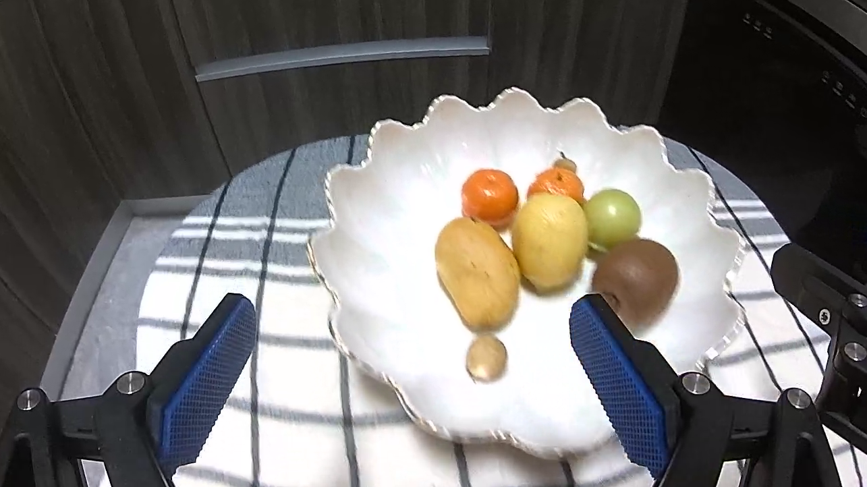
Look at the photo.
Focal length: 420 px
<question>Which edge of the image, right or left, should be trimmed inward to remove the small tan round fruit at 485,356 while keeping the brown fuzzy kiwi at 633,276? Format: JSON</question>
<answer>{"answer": "left"}</answer>
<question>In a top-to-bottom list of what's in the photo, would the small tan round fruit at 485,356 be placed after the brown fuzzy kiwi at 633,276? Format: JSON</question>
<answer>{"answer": "yes"}</answer>
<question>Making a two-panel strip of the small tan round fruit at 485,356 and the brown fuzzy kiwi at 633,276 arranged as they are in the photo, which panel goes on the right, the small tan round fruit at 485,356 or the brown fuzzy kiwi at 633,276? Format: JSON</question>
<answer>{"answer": "the brown fuzzy kiwi"}</answer>
